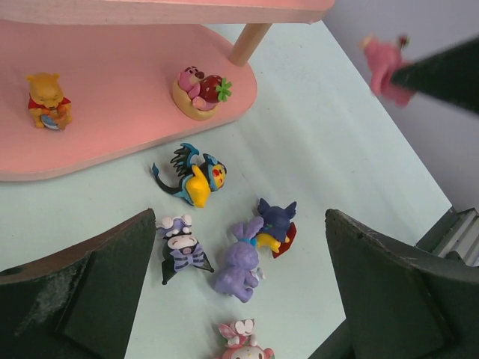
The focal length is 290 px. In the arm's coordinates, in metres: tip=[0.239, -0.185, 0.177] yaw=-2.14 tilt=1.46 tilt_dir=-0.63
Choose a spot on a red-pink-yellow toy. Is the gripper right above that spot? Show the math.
Red-pink-yellow toy: at (242, 343)
Spot straight below the gripper: (156, 284)
Offset right in the picture ~ 0.075 m
Offset up in the picture ~ -0.049 m
Picture right, in the arm's axes = (cos(yaw), sin(yaw)) = (cos(-2.14), sin(-2.14)) = (-0.539, -0.842)
Picture up, in the arm's axes = (-sin(yaw), cos(yaw)) = (0.842, -0.539)
Move = offset right * picture right + offset up * picture up = 0.075 * (-0.539, -0.842) + (-0.049) * (0.842, -0.539) = (-0.082, -0.037) m
Goal = tip + move = (0.239, -0.185) + (-0.082, -0.037) = (0.157, -0.222) m
Length of the move = sqrt((-0.082)**2 + (-0.037)**2) = 0.090 m
Lined up (within 0.02 m)? 0.090 >= 0.02, so no
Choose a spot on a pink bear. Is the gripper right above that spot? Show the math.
Pink bear: at (383, 55)
Spot straight below the gripper: (156, 284)
Offset right in the picture ~ 0.108 m
Offset up in the picture ~ 0.148 m
Picture right, in the arm's axes = (cos(yaw), sin(yaw)) = (cos(-2.14), sin(-2.14)) = (-0.539, -0.842)
Picture up, in the arm's axes = (-sin(yaw), cos(yaw)) = (0.842, -0.539)
Move = offset right * picture right + offset up * picture up = 0.108 * (-0.539, -0.842) + 0.148 * (0.842, -0.539) = (0.066, -0.171) m
Goal = tip + move = (0.239, -0.185) + (0.066, -0.171) = (0.305, -0.356) m
Length of the move = sqrt(0.066**2 + (-0.171)**2) = 0.183 m
Lined up (within 0.02 m)? 0.183 >= 0.02, so no
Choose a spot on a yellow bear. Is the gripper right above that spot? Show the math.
Yellow bear: at (47, 101)
Spot straight below the gripper: (156, 284)
Offset right in the picture ~ -0.125 m
Offset up in the picture ~ 0.119 m
Picture right, in the arm's axes = (cos(yaw), sin(yaw)) = (cos(-2.14), sin(-2.14)) = (-0.539, -0.842)
Picture up, in the arm's axes = (-sin(yaw), cos(yaw)) = (0.842, -0.539)
Move = offset right * picture right + offset up * picture up = -0.125 * (-0.539, -0.842) + 0.119 * (0.842, -0.539) = (0.168, 0.041) m
Goal = tip + move = (0.239, -0.185) + (0.168, 0.041) = (0.407, -0.144) m
Length of the move = sqrt(0.168**2 + 0.041**2) = 0.173 m
Lined up (within 0.02 m)? 0.173 >= 0.02, so no
